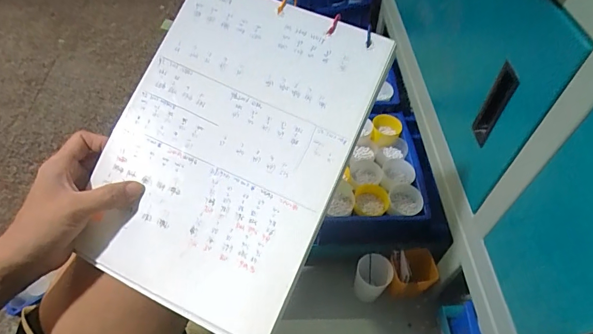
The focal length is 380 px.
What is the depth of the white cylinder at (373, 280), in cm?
73.5
